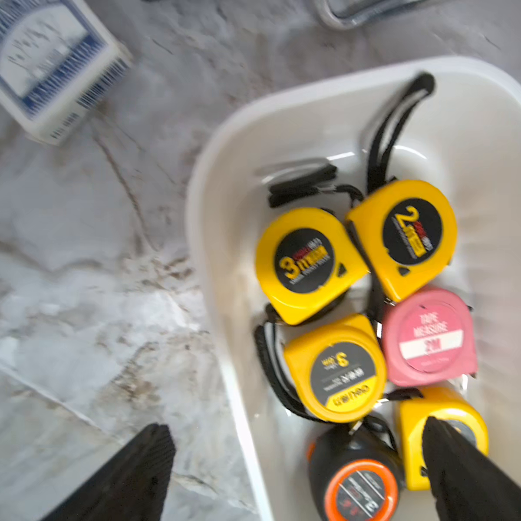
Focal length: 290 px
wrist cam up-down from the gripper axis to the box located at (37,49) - Up 4.5 inches.
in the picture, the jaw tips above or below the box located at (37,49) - Below.
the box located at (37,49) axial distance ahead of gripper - 4.6 inches.
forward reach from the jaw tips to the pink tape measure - 3.4 inches.
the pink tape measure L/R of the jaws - Right.
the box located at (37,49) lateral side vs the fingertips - Left.
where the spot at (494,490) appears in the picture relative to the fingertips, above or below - Below.
